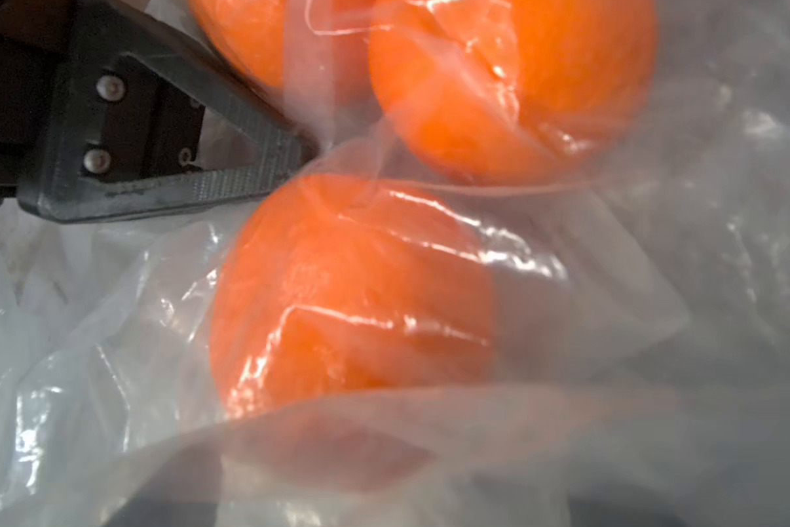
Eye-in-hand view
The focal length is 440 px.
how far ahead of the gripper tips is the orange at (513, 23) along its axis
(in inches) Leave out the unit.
1.2
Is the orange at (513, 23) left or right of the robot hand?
right
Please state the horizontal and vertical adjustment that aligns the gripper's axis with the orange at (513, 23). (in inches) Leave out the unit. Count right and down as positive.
0.9, -3.1
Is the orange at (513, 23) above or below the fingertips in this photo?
above
